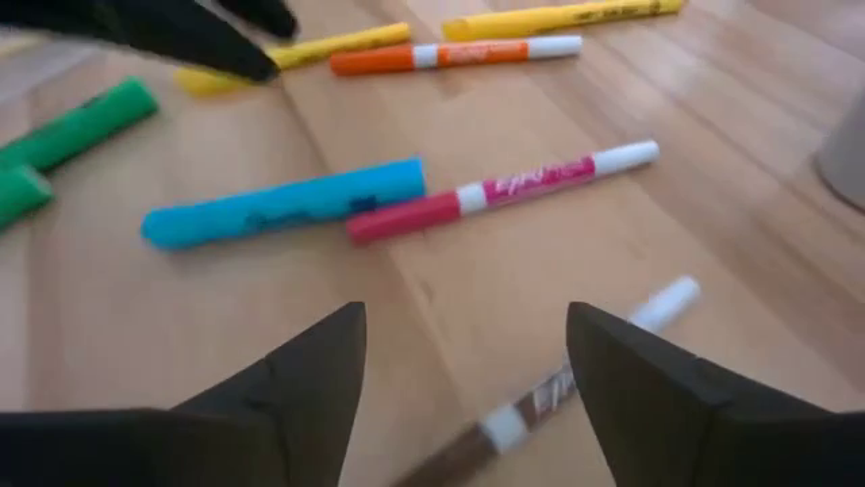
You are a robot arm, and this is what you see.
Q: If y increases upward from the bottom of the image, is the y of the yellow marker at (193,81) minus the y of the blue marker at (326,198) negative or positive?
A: positive
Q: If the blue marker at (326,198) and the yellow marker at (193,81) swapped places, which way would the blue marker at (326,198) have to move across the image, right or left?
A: left
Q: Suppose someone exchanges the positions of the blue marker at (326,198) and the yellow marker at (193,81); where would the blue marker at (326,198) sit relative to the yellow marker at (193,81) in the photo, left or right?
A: left
